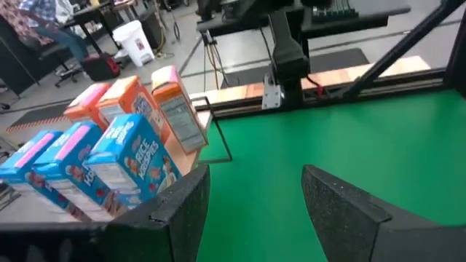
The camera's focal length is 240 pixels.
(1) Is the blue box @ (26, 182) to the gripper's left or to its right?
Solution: Left.
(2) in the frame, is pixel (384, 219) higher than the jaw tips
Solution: No.
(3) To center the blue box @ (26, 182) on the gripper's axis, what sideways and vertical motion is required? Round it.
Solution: It's 25 cm to the left and 9 cm down in the gripper's frame.
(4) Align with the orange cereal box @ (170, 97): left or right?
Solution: left
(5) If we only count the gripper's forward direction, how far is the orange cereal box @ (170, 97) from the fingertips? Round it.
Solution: Estimated 23 cm.
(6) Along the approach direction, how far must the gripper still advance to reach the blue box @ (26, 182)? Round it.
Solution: That'd be 14 cm.
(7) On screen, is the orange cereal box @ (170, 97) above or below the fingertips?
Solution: The orange cereal box @ (170, 97) appears above the fingertips in the camera image.
